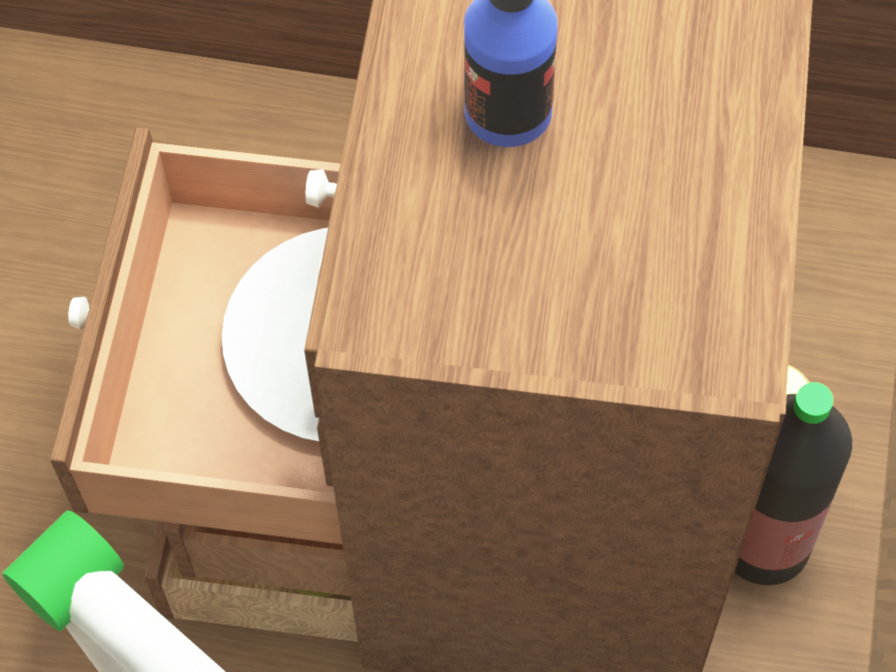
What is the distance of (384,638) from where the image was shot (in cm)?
173.9

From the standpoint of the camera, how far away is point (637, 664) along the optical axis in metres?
1.707

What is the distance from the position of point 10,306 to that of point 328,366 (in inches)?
32.26

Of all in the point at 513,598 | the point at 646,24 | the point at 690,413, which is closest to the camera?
the point at 690,413

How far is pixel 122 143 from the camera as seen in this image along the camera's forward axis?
2102mm

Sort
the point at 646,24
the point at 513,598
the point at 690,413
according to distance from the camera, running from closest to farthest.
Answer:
1. the point at 690,413
2. the point at 646,24
3. the point at 513,598

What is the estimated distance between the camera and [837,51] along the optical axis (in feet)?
6.362

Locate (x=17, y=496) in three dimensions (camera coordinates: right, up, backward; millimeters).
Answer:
(-420, -156, -1910)

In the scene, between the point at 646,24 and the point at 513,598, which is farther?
the point at 513,598

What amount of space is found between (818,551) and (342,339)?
0.749 metres

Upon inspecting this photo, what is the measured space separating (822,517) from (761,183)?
0.495 meters

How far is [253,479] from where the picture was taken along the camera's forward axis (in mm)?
1635

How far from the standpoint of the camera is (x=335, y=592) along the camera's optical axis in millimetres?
1715

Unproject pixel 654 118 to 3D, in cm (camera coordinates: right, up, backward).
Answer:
(14.4, 15.2, -136.9)

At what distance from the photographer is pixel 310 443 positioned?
1650 millimetres

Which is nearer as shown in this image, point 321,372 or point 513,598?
point 321,372

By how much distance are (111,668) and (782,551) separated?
26.12 inches

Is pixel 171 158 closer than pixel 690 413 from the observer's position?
No

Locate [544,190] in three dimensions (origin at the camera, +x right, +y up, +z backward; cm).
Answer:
(6.6, 10.0, -134.2)

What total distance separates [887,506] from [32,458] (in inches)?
46.23

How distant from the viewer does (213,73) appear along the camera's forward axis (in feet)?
7.032

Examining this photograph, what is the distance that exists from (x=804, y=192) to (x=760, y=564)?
1.464 feet

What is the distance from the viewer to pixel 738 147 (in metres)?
1.357
